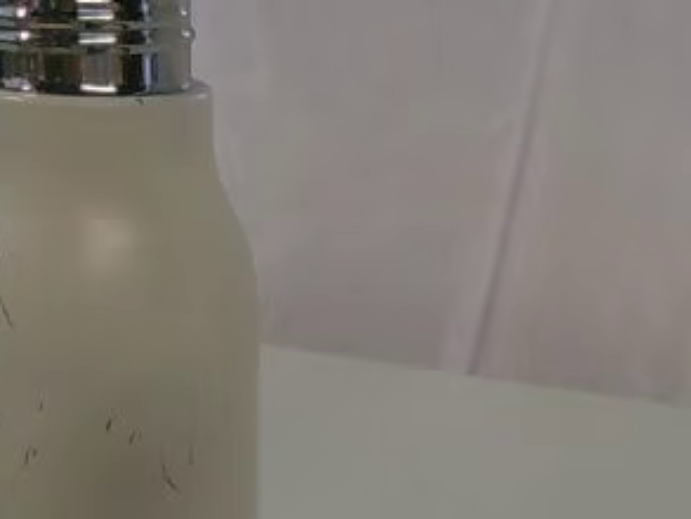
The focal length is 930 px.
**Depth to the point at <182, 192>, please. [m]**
0.177 m.

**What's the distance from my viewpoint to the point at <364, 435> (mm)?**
495 mm.

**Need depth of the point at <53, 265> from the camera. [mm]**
166 mm.

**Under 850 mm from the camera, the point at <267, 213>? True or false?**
True.

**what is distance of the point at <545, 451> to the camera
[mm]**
481 mm.

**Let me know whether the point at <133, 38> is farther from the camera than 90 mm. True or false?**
True.

